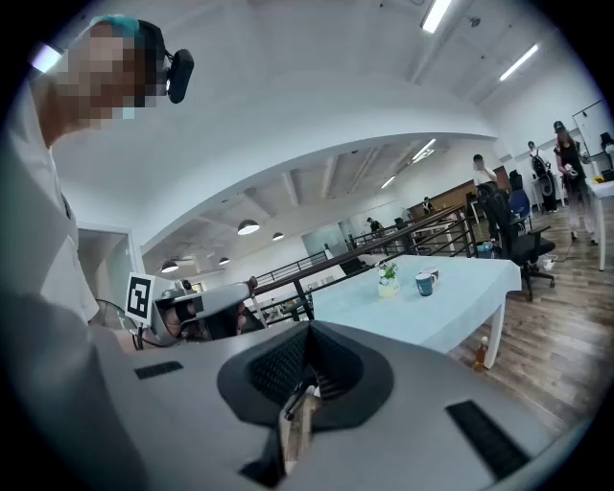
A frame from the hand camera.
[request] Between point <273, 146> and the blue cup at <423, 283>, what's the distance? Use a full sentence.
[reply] Taking depth into account, point <273, 146> and the blue cup at <423, 283> are 1.82 meters apart.
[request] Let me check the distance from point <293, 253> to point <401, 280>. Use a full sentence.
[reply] Going straight from point <293, 253> to point <401, 280> covers 5.89 meters.
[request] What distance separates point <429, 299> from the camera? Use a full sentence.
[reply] The range from the camera to point <429, 299> is 0.51 meters.
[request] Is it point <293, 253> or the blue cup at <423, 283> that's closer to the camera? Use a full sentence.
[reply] Between point <293, 253> and the blue cup at <423, 283>, the lens is nearest to the blue cup at <423, 283>.
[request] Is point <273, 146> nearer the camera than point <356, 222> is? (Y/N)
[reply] Y
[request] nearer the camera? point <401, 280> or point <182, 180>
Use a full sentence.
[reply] Of point <401, 280> and point <182, 180>, nearest the camera position is point <401, 280>.
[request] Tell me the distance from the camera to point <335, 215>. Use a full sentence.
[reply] The scene depth at point <335, 215> is 6.46 meters.
